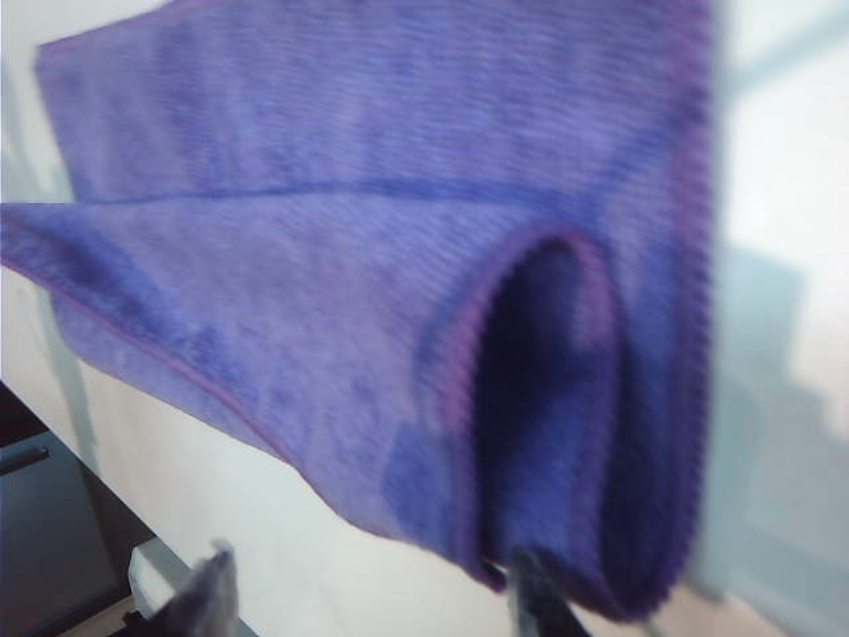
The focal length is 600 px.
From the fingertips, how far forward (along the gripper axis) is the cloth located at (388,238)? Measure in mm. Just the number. 55
